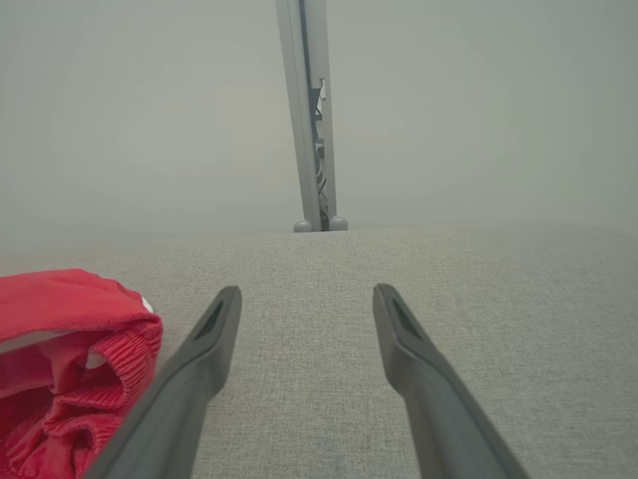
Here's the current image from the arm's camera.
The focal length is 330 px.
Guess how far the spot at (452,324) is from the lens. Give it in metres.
about 0.245 meters
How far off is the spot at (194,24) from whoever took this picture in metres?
about 0.545 meters
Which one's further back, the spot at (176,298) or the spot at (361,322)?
the spot at (176,298)
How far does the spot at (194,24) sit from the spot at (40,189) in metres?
about 0.494 meters
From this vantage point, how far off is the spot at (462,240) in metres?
about 0.361 meters
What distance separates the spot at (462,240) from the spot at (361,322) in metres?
about 0.174 meters
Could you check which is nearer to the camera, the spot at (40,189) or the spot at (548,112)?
the spot at (548,112)
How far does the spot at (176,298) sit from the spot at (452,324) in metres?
about 0.236 meters
